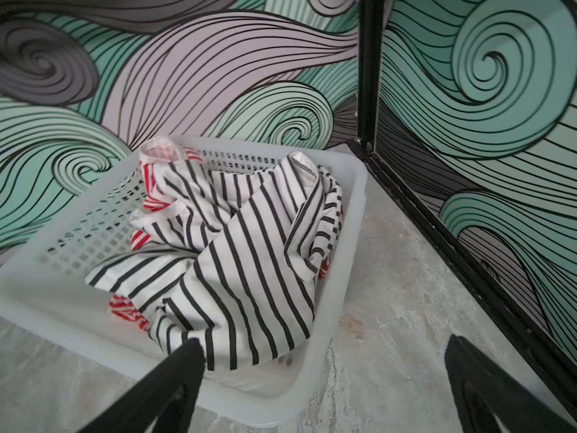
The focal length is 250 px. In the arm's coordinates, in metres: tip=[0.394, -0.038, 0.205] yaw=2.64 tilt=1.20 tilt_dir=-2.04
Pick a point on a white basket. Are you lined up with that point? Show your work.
White basket: pixel (38, 294)
Going straight down, the gripper lands at: (338, 410)
Offset right in the picture ≈ -0.259 m
Offset up in the picture ≈ 0.073 m
Picture right, in the arm's axes = (cos(yaw), sin(yaw)) = (cos(2.64), sin(2.64)) = (-0.877, 0.481)
Picture up, in the arm's axes = (-sin(yaw), cos(yaw)) = (-0.481, -0.877)
Move = offset right × picture right + offset up × picture up = -0.259 × (-0.877, 0.481) + 0.073 × (-0.481, -0.877) = (0.192, -0.189) m
New position = tip + move = (0.394, -0.038) + (0.192, -0.189) = (0.586, -0.227) m
Length of the move = √(0.192² + (-0.189)²) = 0.269 m
Lined up (within 0.02 m)? 0.269 ≥ 0.02, so no
